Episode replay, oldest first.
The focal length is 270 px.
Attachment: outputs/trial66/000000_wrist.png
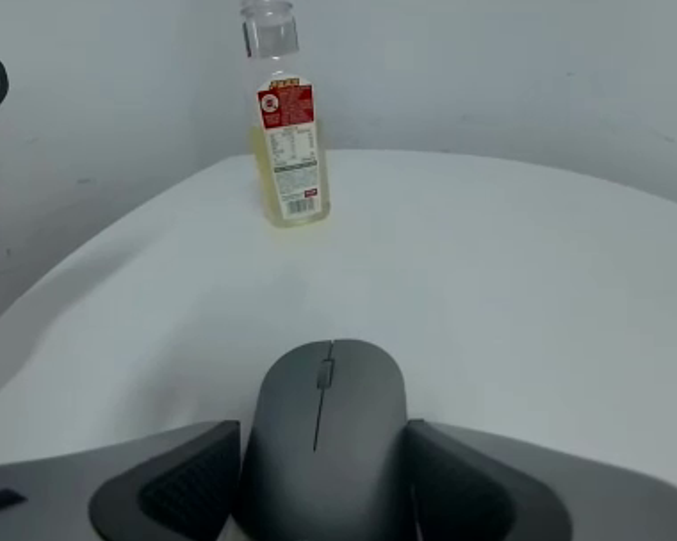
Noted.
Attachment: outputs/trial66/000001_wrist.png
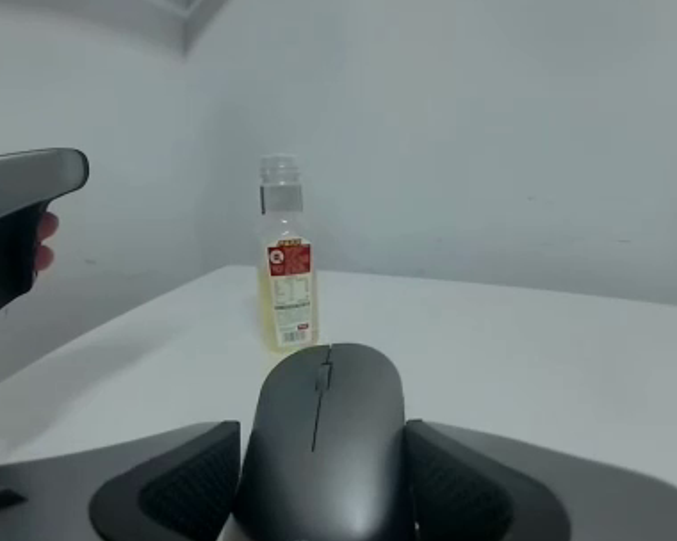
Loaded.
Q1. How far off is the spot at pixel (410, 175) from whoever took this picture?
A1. Approximately 62.9 centimetres.

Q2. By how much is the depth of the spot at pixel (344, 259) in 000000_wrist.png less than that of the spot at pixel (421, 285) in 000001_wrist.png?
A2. 28.3 centimetres.

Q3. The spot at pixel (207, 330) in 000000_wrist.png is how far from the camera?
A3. Approximately 15.9 centimetres.

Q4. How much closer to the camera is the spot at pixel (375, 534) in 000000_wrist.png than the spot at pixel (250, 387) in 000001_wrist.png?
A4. 17.5 centimetres.

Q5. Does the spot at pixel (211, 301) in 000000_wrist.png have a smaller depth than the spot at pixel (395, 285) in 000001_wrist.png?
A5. Yes.

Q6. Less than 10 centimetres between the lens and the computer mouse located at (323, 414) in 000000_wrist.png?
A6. Yes.

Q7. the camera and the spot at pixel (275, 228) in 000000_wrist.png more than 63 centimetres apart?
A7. No.

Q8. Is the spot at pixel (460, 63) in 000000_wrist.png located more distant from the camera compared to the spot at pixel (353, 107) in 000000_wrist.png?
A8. No.

